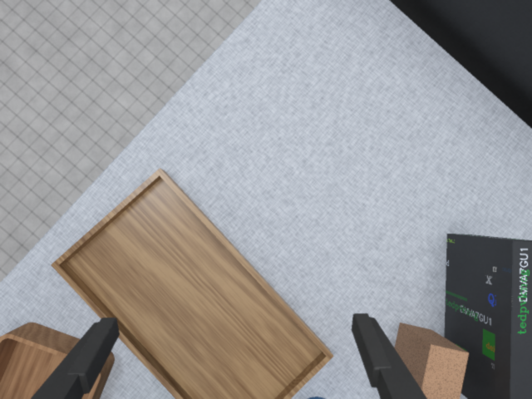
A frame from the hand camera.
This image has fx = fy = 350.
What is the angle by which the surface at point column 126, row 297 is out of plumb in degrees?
90
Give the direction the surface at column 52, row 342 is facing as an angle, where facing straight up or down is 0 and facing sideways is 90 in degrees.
90
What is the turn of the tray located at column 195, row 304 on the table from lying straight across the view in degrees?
47
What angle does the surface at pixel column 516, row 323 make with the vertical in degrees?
89
